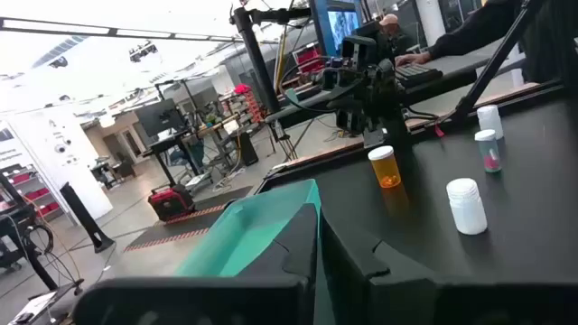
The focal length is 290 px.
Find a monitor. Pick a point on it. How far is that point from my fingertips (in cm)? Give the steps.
Where the fingertips would meet: pixel (318, 216), depth: about 11.0 cm
Monitor: pixel (159, 116), depth: about 365.6 cm
Forward = object depth - fingertip depth = 365.6 - 11.0 = 354.6 cm
Right of the fingertips: about -166.9 cm
Down from the fingertips: about -62.5 cm
Straight-line distance = sqrt(forward^2 + right^2 + down^2) = sqrt(354.6^2 + (-166.9)^2 + (-62.5)^2) = 396.9 cm
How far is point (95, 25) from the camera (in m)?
3.493
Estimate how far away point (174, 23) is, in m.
4.109
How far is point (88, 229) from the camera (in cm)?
324.5
